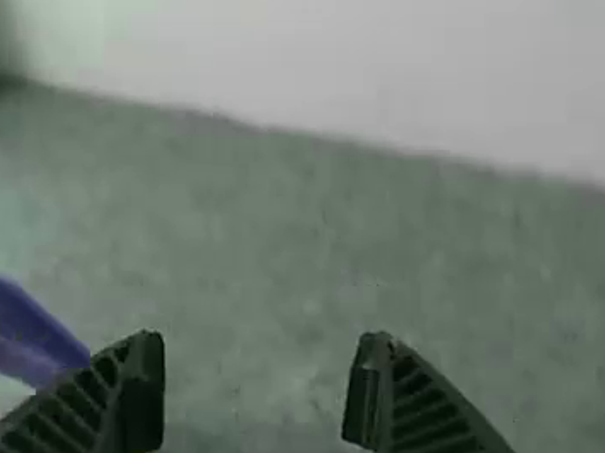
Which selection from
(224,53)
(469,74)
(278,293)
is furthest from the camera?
(224,53)

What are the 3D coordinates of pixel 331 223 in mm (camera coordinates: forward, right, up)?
(450, 17, 2)

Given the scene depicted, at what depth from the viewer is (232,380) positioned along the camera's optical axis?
14.33 inches

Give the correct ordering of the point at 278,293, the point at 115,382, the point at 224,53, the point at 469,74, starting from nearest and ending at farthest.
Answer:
1. the point at 115,382
2. the point at 278,293
3. the point at 469,74
4. the point at 224,53

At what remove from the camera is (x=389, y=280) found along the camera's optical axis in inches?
16.28

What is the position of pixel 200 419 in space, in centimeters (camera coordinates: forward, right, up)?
(34.8, -4.6, -8.8)

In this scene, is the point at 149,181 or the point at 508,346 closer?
the point at 508,346

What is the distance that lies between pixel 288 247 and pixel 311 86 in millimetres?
129

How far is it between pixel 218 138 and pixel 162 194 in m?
0.069

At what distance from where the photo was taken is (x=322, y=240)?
439 mm

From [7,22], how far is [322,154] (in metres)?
0.281

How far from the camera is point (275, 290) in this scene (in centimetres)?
40.9

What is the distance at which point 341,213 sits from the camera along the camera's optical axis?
0.457 m

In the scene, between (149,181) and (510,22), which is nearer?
(510,22)

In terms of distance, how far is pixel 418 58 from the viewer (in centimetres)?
46.5

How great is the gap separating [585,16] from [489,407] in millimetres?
210

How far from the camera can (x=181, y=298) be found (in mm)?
406

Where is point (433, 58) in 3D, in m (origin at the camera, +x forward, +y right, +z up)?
(0.462, 0.077, 0.099)

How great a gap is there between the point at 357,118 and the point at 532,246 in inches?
5.63

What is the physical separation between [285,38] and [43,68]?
0.733 ft

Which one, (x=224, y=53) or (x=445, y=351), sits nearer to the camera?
(x=445, y=351)

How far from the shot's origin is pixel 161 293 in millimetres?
410

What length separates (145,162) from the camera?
503mm
